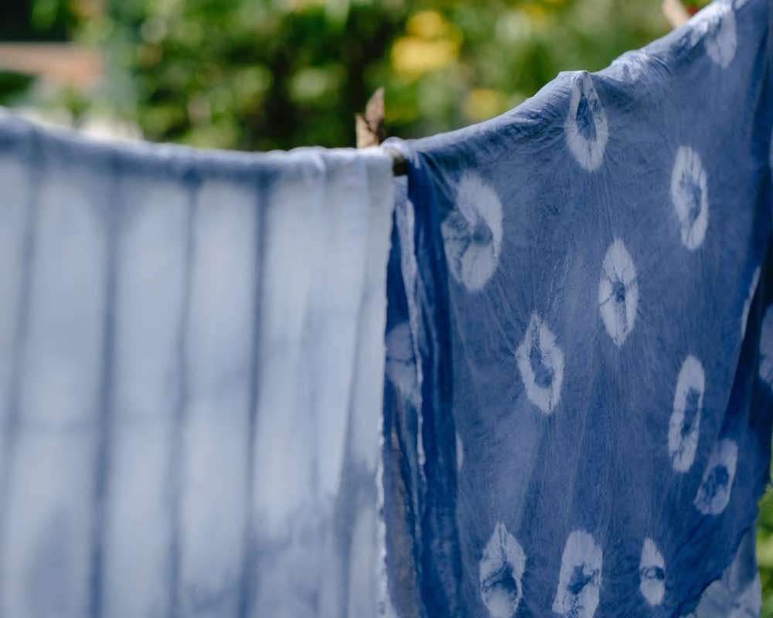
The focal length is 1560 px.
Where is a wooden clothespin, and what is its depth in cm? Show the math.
Position in the image: (376, 130)
Edges: (368, 100), (396, 175)
Apparent size = √((396 − 368)² + (175 − 100)²) = 80 px
Physical size ≈ 5.5 cm
Depth = focal length × physical size ÷ apparent size = 1560 × 5.5 ÷ 80 = 107.2 cm
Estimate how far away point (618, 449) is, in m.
1.17
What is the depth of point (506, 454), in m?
1.05
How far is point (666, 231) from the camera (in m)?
1.21
